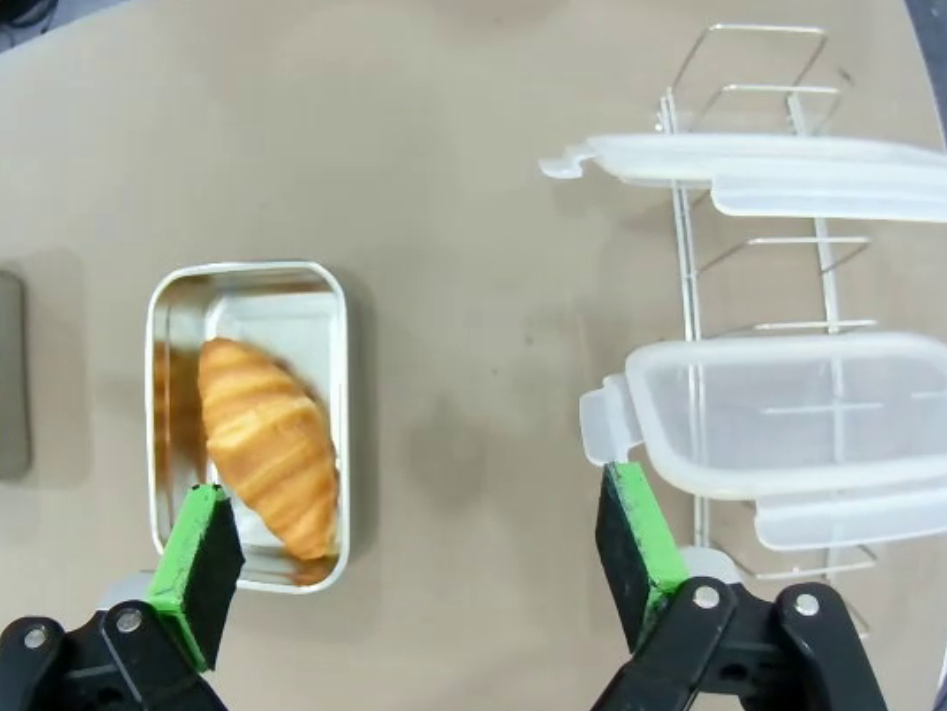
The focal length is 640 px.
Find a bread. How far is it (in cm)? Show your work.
Location: (267, 428)
Endpoints: (256, 349), (283, 541)
Size in pixels = sqrt((283 - 256)**2 + (541 - 349)**2) = 194 px
Real size ~ 11.8 cm
Depth = focal length * real size / size in pixels = 640 * 11.8 / 194 = 38.9 cm
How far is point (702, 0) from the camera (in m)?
0.350
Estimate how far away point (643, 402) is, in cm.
26.2
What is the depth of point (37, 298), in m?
0.458
